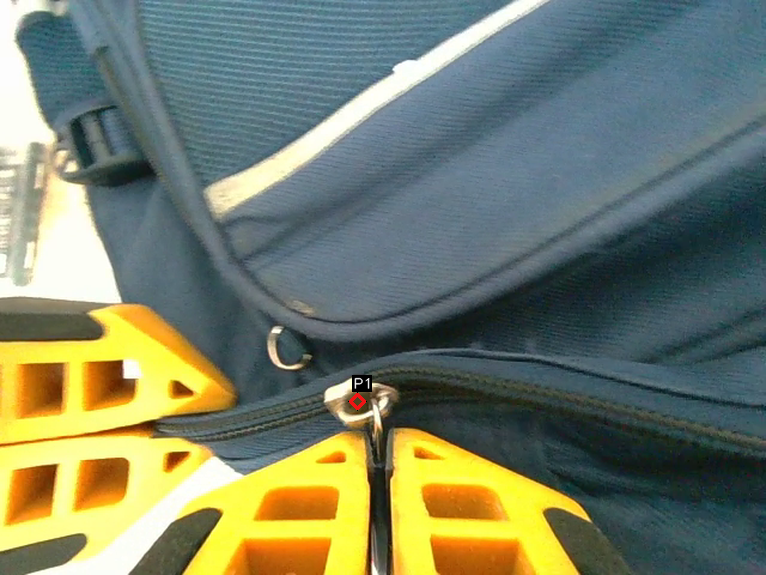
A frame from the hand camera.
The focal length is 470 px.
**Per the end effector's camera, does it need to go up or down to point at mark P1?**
up

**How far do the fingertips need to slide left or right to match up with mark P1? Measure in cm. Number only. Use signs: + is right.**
-0.5

